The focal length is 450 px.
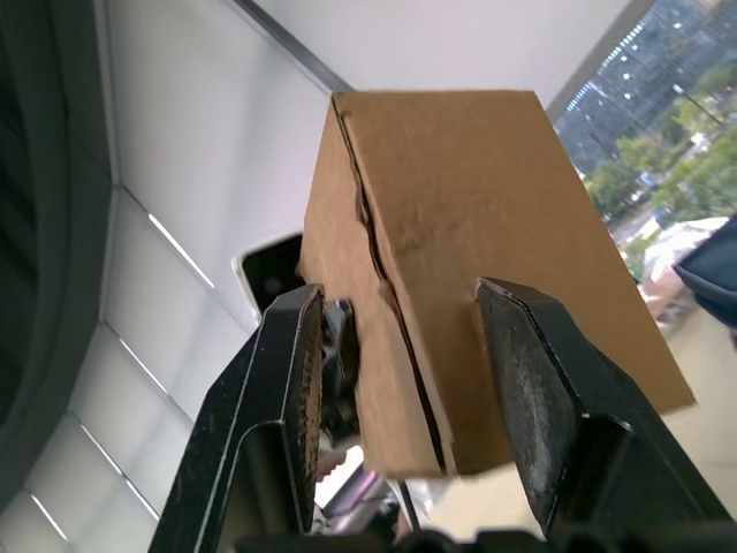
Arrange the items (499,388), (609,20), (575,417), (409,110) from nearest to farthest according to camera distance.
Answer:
(575,417) < (499,388) < (409,110) < (609,20)

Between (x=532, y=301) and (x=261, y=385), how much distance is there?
1.81 inches

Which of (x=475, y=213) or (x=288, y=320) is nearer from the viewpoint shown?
(x=288, y=320)

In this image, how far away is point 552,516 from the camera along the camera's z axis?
0.068 metres

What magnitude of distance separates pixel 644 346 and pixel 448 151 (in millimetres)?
67

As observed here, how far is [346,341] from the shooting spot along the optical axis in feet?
0.453

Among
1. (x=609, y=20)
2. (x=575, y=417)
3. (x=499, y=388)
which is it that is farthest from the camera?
(x=609, y=20)

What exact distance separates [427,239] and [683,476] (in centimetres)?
6.7

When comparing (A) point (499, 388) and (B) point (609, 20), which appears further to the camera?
(B) point (609, 20)

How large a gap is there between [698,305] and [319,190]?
1.836 feet

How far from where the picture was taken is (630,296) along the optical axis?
0.111m

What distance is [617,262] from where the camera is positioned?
0.395 ft

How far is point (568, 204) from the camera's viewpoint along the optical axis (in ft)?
0.409

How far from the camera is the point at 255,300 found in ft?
0.704

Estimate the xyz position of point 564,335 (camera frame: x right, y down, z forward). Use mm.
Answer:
(30, 9, 70)

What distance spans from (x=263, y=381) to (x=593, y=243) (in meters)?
0.096

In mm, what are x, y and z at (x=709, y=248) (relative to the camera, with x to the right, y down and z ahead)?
(374, -29, 495)

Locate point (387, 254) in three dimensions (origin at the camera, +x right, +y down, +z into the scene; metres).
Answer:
(0.004, -0.005, 0.107)

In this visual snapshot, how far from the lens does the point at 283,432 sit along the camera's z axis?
0.060 meters

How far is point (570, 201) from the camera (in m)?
0.125

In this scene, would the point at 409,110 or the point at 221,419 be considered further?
the point at 409,110

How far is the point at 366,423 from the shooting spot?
0.501 feet
